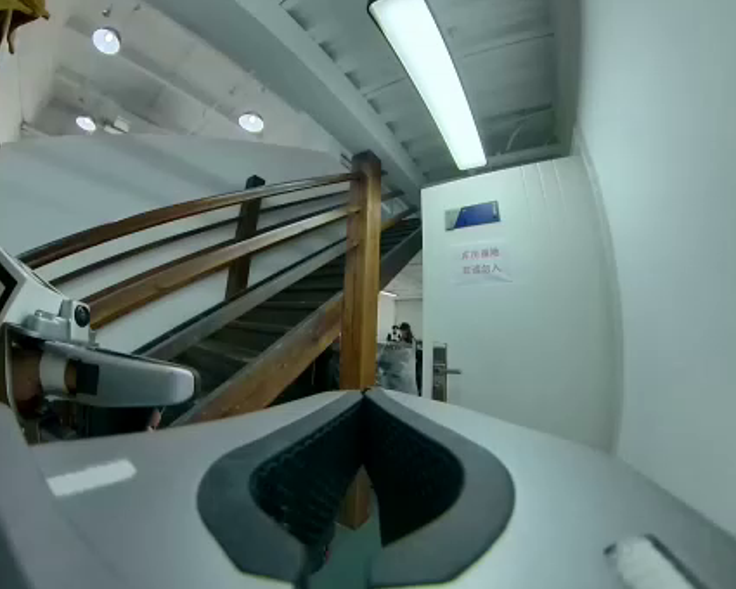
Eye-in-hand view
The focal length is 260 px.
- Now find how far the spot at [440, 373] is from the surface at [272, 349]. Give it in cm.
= 80.0
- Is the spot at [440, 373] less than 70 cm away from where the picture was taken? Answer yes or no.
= no
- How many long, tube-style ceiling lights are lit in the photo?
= Just one
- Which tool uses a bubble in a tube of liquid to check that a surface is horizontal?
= A spirit level
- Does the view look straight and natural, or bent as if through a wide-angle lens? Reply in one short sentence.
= The view looks bent, as if through a wide-angle lens.
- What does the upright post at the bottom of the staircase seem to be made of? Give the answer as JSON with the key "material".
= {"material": "wood"}
